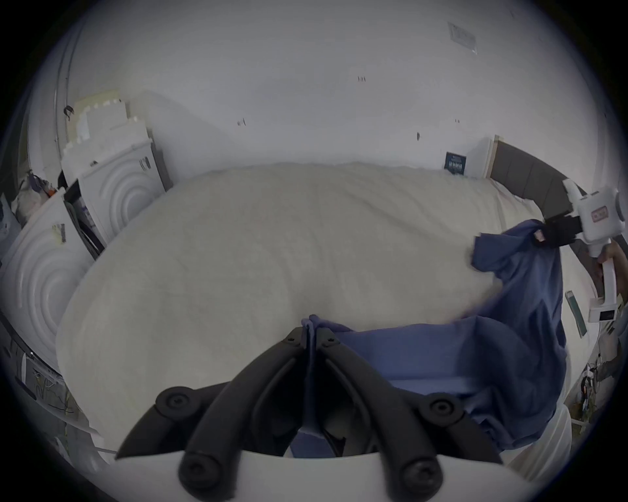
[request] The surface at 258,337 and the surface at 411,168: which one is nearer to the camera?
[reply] The surface at 258,337
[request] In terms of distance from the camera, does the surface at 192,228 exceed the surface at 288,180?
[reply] No
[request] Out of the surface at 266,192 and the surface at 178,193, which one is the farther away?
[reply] The surface at 178,193
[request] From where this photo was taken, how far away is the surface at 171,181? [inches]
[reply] 39.2 inches
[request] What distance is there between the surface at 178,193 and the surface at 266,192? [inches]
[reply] 19.6 inches
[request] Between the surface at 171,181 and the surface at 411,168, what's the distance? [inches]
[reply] 60.2 inches
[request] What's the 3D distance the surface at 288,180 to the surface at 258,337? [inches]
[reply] 22.6 inches
